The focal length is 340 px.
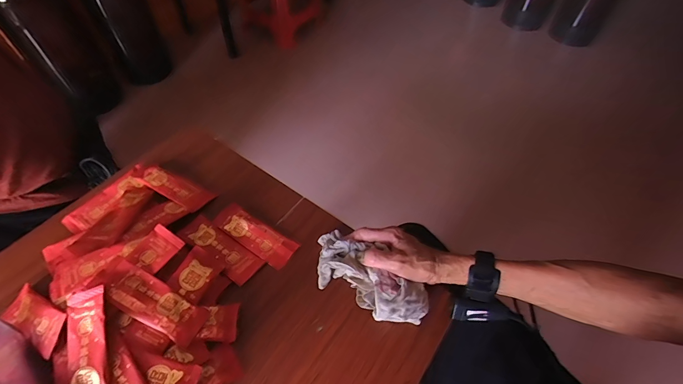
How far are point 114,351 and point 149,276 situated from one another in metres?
0.09

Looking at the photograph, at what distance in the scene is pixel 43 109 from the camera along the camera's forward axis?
0.69 meters

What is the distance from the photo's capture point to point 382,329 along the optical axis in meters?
0.45

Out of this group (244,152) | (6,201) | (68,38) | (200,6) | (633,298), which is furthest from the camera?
(244,152)

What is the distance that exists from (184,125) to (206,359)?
62.83 inches

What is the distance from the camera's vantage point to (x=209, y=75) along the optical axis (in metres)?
1.77

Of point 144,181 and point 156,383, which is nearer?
point 156,383

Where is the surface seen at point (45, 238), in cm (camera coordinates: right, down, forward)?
(-48.7, 7.6, 56.6)

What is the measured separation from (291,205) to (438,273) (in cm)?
25.7

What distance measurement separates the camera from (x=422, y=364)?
43.8 centimetres

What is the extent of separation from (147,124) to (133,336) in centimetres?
149.8

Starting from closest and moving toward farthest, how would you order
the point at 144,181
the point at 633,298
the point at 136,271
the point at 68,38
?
the point at 633,298 → the point at 136,271 → the point at 144,181 → the point at 68,38

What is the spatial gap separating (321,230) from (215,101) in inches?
62.12

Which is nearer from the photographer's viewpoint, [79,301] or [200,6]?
[79,301]

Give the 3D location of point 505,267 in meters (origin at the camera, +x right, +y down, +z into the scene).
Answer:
(0.200, 0.092, 0.420)

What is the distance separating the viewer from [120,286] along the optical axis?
40.9 centimetres

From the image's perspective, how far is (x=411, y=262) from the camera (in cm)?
42.8

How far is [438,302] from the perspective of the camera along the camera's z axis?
18.73 inches

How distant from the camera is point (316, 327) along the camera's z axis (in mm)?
449

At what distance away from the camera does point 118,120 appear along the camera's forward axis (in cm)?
153.9

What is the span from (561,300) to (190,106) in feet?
5.96

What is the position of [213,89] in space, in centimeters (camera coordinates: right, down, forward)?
(-67.6, -54.4, 182.0)

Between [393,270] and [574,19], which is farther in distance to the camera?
[574,19]
